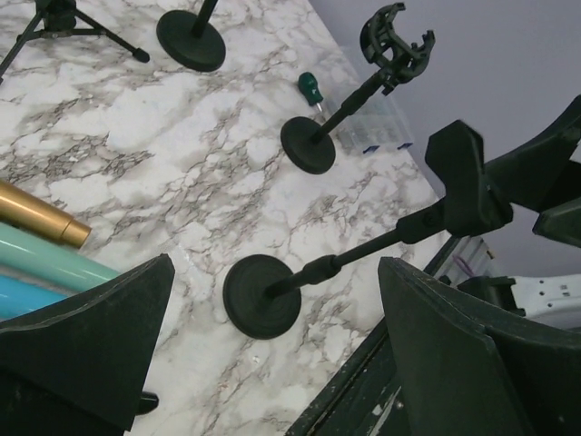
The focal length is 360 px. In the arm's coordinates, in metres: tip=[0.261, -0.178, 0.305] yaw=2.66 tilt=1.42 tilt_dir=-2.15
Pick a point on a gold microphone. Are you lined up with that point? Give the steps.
Gold microphone: at (24, 211)
Going straight down, the gripper lands at: (139, 358)
Offset right in the picture ≈ -0.133 m
Offset up in the picture ≈ 0.114 m
Picture right, in the arm's axes = (cos(yaw), sin(yaw)) = (cos(2.66), sin(2.66)) = (-0.886, 0.463)
Picture up, in the arm's axes = (-sin(yaw), cos(yaw)) = (-0.463, -0.886)
Move = offset right × picture right + offset up × picture up = -0.133 × (-0.886, 0.463) + 0.114 × (-0.463, -0.886) = (0.065, -0.163) m
Goal = tip + move = (0.261, -0.178) + (0.065, -0.163) = (0.326, -0.341) m
Distance to move = √(0.065² + (-0.163)²) = 0.175 m
Lined up (within 0.02 m)? 0.175 ≥ 0.02, so no
